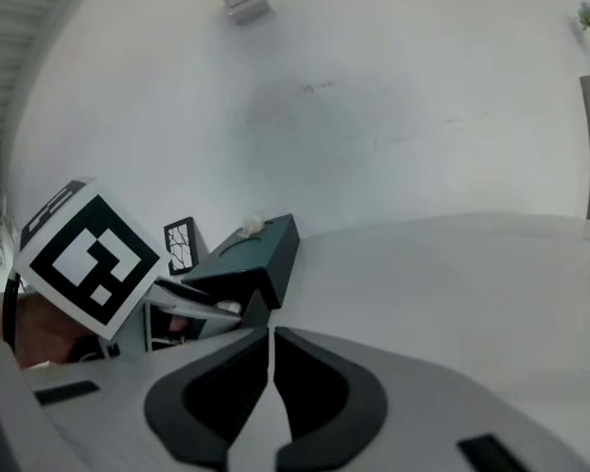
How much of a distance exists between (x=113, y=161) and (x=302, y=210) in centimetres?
63.4

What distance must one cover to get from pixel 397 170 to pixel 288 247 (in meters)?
0.28

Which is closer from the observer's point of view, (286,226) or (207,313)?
(207,313)

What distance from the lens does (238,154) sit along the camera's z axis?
1.363ft

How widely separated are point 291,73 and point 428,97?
11.52 inches

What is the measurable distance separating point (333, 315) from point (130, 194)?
67.1 cm

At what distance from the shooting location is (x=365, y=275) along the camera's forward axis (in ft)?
0.91

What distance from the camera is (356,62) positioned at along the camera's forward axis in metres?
0.31

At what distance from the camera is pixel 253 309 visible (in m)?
0.21

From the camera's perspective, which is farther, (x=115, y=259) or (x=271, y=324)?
(x=271, y=324)

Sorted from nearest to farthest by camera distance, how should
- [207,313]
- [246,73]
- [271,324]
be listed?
[207,313]
[271,324]
[246,73]

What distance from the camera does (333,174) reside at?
40.6 centimetres

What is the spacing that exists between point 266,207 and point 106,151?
60.1cm

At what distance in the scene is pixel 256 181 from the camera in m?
0.43

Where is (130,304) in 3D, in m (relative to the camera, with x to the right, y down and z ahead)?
(-0.091, 0.039, 0.083)

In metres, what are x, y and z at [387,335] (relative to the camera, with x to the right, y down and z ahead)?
(0.094, 0.098, 0.177)

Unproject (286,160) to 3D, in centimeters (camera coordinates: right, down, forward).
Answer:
(-1.7, -16.6, 40.8)

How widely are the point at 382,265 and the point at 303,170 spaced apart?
9.86 inches

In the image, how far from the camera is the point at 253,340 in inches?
3.51

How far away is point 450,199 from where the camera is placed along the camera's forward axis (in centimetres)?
38.5

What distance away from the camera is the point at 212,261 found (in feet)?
1.00

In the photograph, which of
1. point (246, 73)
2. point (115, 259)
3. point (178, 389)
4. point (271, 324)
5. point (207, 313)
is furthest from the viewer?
point (246, 73)

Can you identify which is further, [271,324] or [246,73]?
[246,73]
